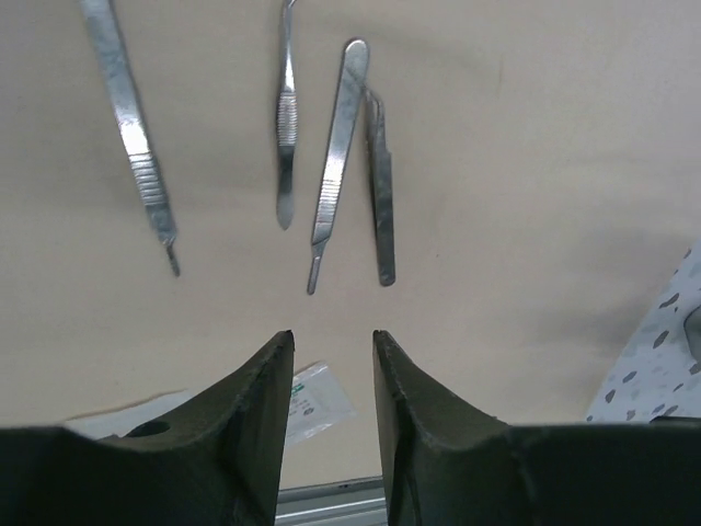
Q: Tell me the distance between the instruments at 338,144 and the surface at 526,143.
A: Somewhere around 10.2 centimeters.
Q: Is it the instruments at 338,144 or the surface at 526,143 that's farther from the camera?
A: The surface at 526,143 sits farther back.
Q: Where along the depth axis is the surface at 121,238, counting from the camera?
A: It's roughly 18.6 centimeters from the lens.
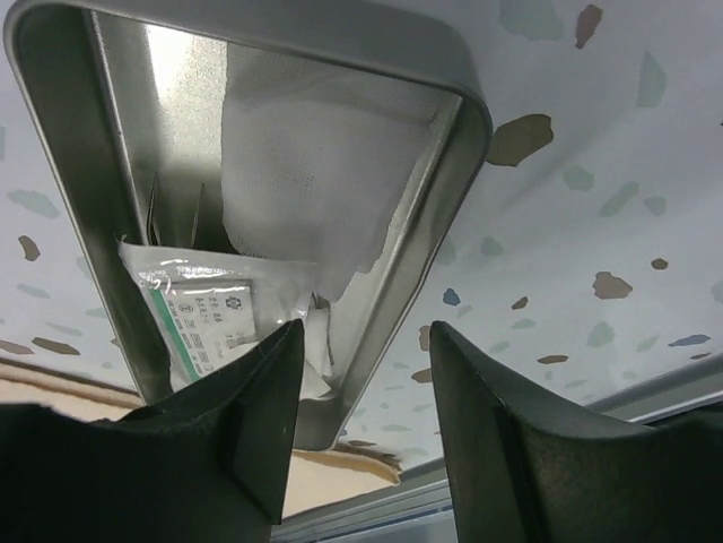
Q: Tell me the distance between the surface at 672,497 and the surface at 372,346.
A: Somewhere around 14.8 centimeters.
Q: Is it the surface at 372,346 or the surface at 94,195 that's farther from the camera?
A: The surface at 372,346 sits farther back.
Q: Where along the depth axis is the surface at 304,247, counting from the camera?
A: It's roughly 13.5 centimeters from the lens.
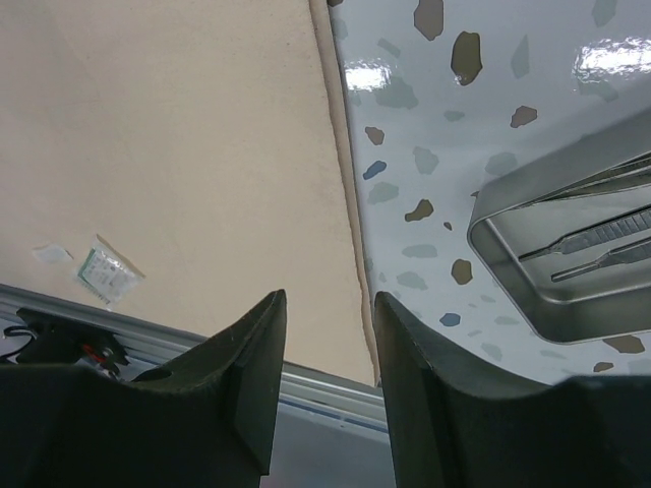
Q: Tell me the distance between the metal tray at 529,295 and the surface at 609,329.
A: Somewhere around 3.9 centimeters.
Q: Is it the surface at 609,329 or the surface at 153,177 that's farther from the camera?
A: The surface at 153,177 sits farther back.
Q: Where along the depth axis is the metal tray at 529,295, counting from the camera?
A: It's roughly 21.5 centimeters from the lens.
